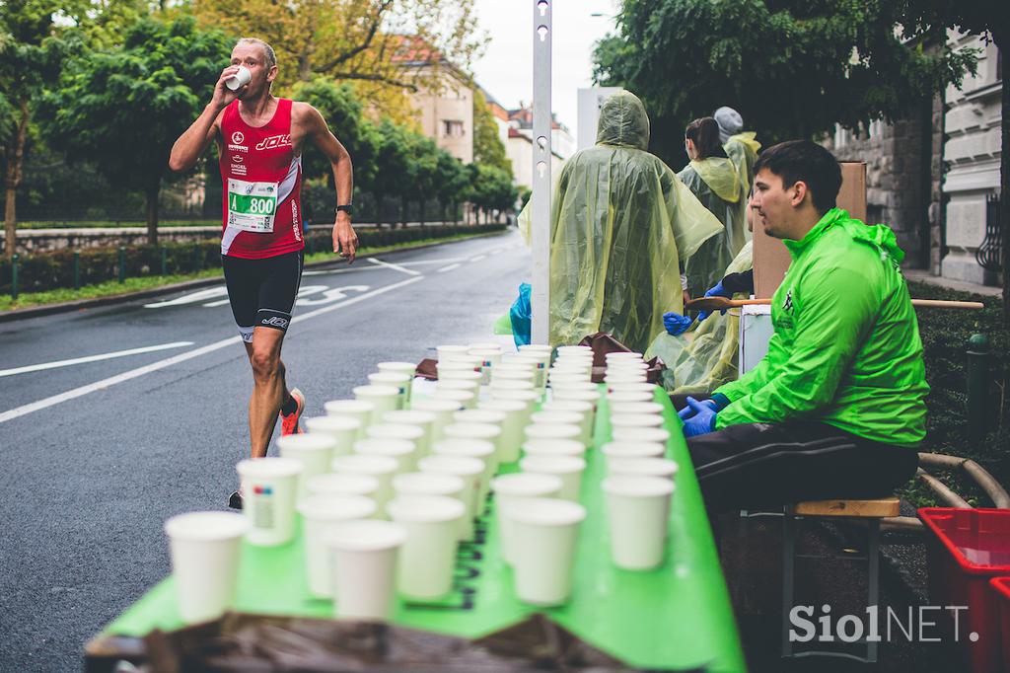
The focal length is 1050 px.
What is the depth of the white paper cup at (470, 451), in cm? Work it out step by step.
Endpoints: (436, 442), (482, 512)
True span ≈ 15.6 cm
Span in the image = √((482 − 436)² + (512 − 442)²) = 84 px
Depth = focal length × true span / span in the image = 1050 × 15.6 / 84 = 195.0 cm
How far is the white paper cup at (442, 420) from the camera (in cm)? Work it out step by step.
Endpoints: (411, 408), (460, 408)
True span ≈ 10.6 cm
Span in the image = 460 − 411 = 49 px
Depth = focal length × true span / span in the image = 1050 × 10.6 / 49 = 227.1 cm
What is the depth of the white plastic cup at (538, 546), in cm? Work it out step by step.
Endpoints: (543, 498), (543, 607)
True span ≈ 15.4 cm
Span in the image = 607 − 498 = 109 px
Depth = focal length × true span / span in the image = 1050 × 15.4 / 109 = 148.3 cm
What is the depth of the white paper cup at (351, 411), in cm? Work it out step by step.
Endpoints: (326, 402), (368, 427)
True span ≈ 10.4 cm
Span in the image = √((368 − 326)² + (427 − 402)²) = 49 px
Depth = focal length × true span / span in the image = 1050 × 10.4 / 49 = 222.9 cm
